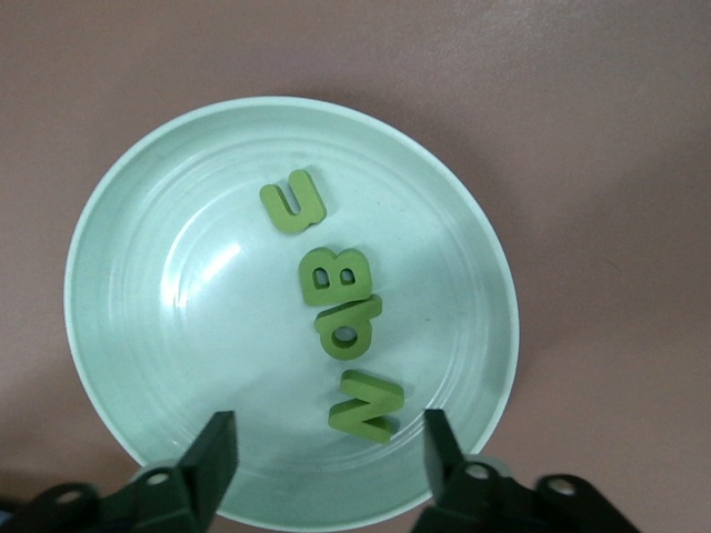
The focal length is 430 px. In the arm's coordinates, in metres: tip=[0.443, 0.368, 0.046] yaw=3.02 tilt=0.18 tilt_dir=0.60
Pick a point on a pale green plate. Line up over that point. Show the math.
Pale green plate: pixel (191, 321)
Going straight down, the gripper lands at: (346, 373)
Offset right in the image ≈ -0.076 m
Offset up in the image ≈ 0.023 m
Image right, in the arm's axes = (cos(yaw), sin(yaw)) = (cos(3.02), sin(3.02)) = (-0.993, 0.121)
Image up, in the arm's axes = (-sin(yaw), cos(yaw)) = (-0.121, -0.993)
Move = offset right × image right + offset up × image up = -0.076 × (-0.993, 0.121) + 0.023 × (-0.121, -0.993) = (0.073, -0.032) m
Target = tip + move = (0.443, 0.368) + (0.073, -0.032) = (0.516, 0.336) m
Length of the move = √(0.073² + (-0.032)²) = 0.080 m
Lined up before moving (within 0.02 m)? 0.080 ≥ 0.02, so no
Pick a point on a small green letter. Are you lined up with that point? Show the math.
Small green letter: pixel (292, 222)
Going straight down, the gripper lands at: (346, 373)
Offset right in the image ≈ -0.021 m
Offset up in the image ≈ 0.073 m
Image right, in the arm's axes = (cos(yaw), sin(yaw)) = (cos(3.02), sin(3.02)) = (-0.993, 0.121)
Image up, in the arm's axes = (-sin(yaw), cos(yaw)) = (-0.121, -0.993)
Move = offset right × image right + offset up × image up = -0.021 × (-0.993, 0.121) + 0.073 × (-0.121, -0.993) = (0.012, -0.075) m
Target = tip + move = (0.443, 0.368) + (0.012, -0.075) = (0.455, 0.293) m
Length of the move = √(0.012² + (-0.075)²) = 0.076 m
Lined up (within 0.02 m)? 0.076 ≥ 0.02, so no
